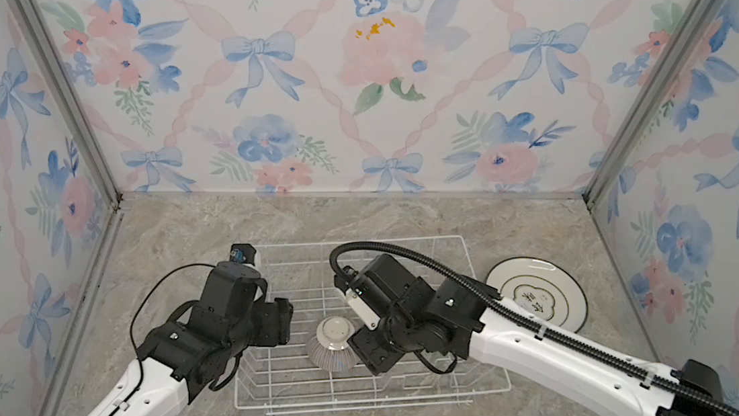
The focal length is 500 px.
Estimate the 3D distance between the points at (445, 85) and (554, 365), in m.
0.723
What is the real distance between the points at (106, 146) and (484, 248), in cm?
89.5
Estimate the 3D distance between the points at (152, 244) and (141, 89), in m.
0.334
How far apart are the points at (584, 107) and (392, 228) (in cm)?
48.4
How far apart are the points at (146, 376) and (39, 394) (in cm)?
59.1
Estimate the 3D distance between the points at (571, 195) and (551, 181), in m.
0.071
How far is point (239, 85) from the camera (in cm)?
103.5
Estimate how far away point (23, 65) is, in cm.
91.8
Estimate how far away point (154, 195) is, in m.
1.233
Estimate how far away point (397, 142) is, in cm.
115.9
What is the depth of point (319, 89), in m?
1.049
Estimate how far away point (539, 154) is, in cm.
118.2
